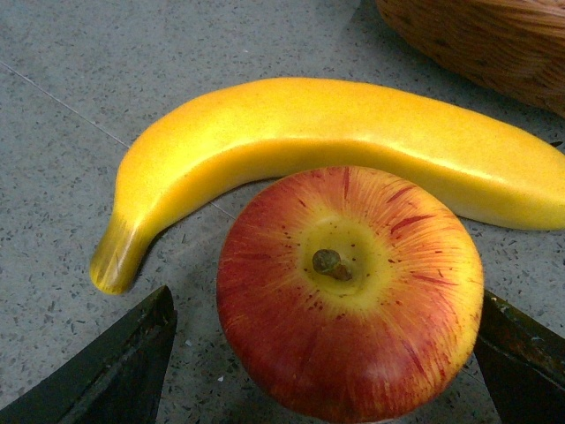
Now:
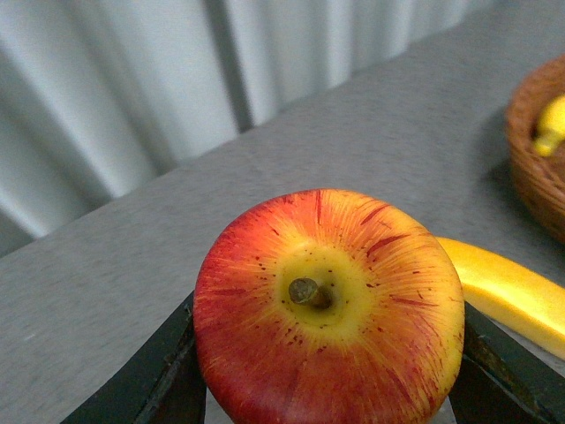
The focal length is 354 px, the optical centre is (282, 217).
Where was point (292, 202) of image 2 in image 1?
moved
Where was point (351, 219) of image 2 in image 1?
moved
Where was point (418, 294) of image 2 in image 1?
moved
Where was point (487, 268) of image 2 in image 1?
[355, 106]
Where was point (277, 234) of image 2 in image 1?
moved
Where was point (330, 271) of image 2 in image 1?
moved
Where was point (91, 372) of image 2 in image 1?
out of view
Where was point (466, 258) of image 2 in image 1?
[319, 99]
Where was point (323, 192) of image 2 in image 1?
moved
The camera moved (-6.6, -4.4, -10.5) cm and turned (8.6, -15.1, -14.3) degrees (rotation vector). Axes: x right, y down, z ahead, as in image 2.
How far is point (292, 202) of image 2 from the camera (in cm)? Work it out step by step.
Same point in image 1: it moved, so can't triangulate
Depth: about 8.9 cm
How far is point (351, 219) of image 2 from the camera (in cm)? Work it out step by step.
Same point in image 1: it moved, so can't triangulate
Depth: about 8.5 cm
